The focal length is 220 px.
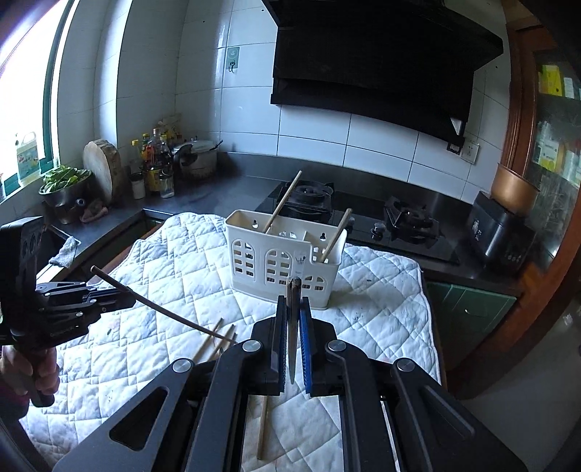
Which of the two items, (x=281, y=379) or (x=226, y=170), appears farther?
(x=226, y=170)

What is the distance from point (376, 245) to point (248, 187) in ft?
1.998

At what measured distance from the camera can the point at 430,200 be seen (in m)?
0.932

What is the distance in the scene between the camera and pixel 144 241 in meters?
0.493

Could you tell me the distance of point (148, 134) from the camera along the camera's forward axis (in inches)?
31.46

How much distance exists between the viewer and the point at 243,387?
6.2 cm

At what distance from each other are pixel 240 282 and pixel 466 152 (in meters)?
1.146

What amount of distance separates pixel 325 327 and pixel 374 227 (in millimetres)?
693

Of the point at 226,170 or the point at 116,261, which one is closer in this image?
the point at 116,261

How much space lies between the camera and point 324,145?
96.9cm

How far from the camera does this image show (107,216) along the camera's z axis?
0.668 m

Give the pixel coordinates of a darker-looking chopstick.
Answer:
[292, 319]

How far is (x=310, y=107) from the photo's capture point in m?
0.884

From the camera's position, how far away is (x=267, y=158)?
41.11 inches

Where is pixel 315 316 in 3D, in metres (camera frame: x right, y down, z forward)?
(0.045, 0.123, 0.386)

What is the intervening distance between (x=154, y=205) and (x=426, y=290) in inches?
37.64

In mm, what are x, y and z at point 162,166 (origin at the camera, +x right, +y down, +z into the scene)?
(-542, -346, 797)

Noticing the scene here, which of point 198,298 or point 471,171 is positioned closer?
point 198,298
